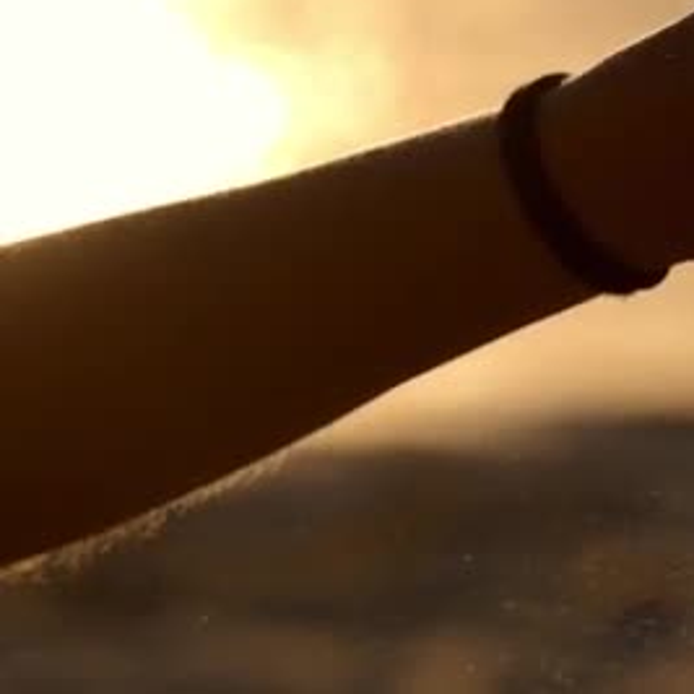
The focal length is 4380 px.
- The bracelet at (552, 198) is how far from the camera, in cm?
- Close to 84.8 cm.
